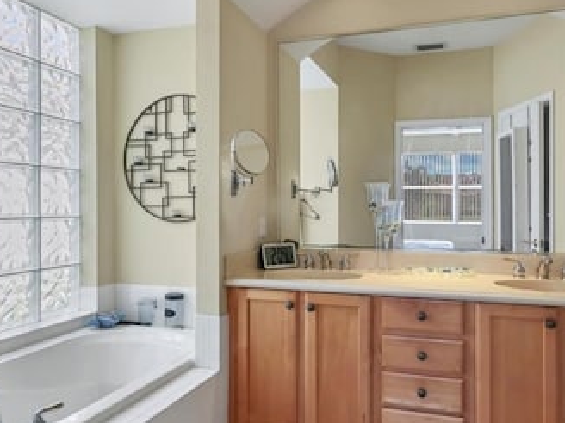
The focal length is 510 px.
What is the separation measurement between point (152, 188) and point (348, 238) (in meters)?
1.25

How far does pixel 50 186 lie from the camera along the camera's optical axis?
2916 millimetres

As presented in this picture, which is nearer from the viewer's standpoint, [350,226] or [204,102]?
[204,102]

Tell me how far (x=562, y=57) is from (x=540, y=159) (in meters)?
0.50

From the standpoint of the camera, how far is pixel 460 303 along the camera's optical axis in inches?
81.6

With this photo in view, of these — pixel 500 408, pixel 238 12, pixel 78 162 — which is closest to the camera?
pixel 500 408

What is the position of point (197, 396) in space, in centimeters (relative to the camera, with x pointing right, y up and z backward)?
(-36, -79, -217)

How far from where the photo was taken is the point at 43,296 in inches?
113

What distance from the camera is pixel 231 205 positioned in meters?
2.47

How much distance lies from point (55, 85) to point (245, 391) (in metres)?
2.02

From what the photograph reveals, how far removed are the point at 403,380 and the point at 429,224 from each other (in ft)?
2.96

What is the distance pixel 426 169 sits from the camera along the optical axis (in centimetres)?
273

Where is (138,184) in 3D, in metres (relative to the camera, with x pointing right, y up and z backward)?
(-0.89, 0.16, -3.17)

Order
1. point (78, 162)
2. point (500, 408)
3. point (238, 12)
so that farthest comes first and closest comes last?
point (78, 162), point (238, 12), point (500, 408)

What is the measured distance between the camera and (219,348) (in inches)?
93.0

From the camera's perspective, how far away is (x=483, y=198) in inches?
104

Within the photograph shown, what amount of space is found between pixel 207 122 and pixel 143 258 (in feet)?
3.90

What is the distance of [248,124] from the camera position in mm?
2654

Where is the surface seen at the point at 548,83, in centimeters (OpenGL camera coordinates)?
(134, 64, -253)

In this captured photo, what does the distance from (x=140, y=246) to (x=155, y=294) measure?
1.03ft

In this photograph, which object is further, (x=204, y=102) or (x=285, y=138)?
(x=285, y=138)

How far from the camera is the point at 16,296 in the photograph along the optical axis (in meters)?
2.70
